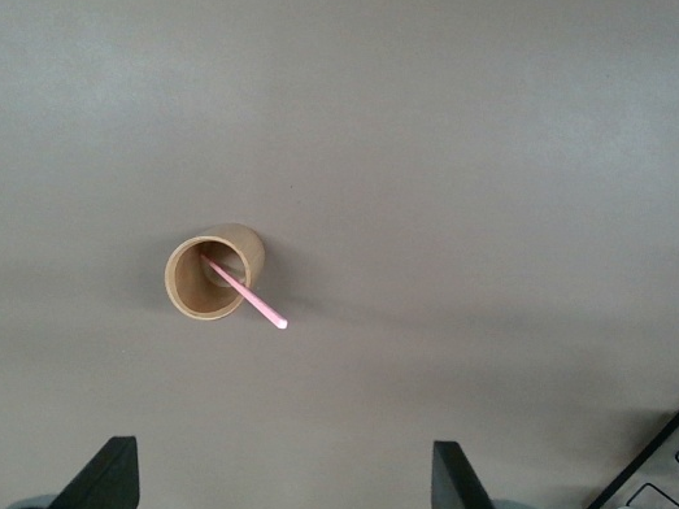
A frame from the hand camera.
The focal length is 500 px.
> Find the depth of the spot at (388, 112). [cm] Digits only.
57.0
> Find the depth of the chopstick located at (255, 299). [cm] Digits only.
43.3
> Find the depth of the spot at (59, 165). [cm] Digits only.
56.6
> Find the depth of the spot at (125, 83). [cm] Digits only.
55.4
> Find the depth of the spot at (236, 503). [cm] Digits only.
64.6
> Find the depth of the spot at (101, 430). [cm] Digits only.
62.3
